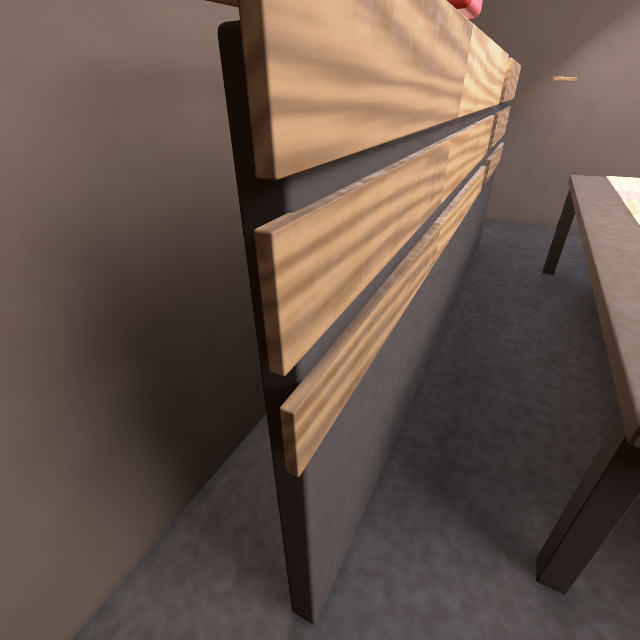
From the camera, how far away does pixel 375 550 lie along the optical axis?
1214 mm

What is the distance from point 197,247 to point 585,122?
408.9 centimetres

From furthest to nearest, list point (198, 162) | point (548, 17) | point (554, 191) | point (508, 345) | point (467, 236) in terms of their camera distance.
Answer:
point (554, 191)
point (548, 17)
point (467, 236)
point (508, 345)
point (198, 162)

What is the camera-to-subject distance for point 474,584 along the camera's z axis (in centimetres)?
112.6

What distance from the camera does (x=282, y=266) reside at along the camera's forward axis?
0.401m

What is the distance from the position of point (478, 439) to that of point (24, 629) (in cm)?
158.5

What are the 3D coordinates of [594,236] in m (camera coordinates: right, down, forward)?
(1.186, -0.361, 1.588)

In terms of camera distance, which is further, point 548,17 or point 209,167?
point 548,17

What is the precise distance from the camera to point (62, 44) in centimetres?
68.4

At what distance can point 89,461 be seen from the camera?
3.096 ft

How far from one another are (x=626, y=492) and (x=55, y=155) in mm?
1421

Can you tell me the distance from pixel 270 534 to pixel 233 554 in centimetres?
13.1

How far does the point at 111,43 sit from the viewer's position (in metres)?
0.759

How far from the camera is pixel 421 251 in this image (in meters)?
1.010

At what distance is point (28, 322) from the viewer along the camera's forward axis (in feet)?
2.436

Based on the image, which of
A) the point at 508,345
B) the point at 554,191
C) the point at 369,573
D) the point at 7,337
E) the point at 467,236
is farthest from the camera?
the point at 554,191

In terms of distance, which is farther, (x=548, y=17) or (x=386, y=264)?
(x=548, y=17)

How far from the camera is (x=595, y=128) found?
347.1 centimetres

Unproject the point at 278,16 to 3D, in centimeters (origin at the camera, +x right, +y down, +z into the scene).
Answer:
(-3.3, -23.9, 29.0)

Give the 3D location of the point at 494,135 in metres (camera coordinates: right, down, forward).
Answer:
(1.047, -1.107, 2.207)

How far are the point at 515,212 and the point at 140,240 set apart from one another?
4255mm

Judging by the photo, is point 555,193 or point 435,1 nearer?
point 435,1

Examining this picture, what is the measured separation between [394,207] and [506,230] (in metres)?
3.770
